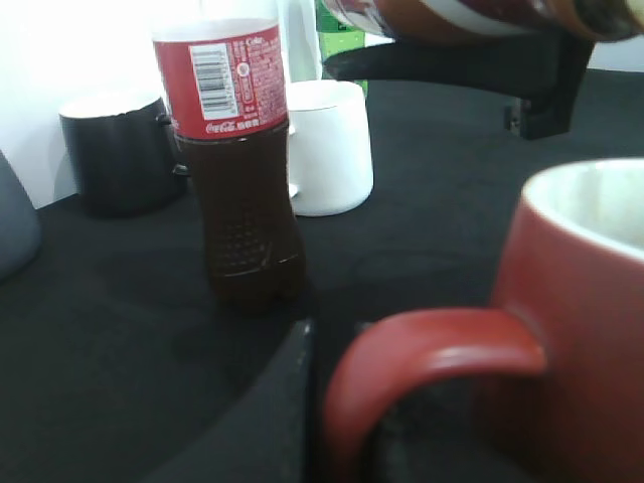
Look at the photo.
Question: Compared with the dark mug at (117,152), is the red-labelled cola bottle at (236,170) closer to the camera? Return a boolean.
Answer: True

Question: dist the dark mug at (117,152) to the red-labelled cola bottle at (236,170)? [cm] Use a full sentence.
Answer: Measured point to point, the dark mug at (117,152) and the red-labelled cola bottle at (236,170) are 18.7 cm apart.

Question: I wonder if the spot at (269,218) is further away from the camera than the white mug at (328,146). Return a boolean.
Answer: False

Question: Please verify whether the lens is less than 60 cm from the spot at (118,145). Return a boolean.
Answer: True

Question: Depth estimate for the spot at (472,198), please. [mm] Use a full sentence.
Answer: From where the picture was taken, the spot at (472,198) is about 373 mm away.

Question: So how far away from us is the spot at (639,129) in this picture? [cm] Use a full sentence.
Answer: Seen from the camera, the spot at (639,129) lies at a depth of 46.2 cm.

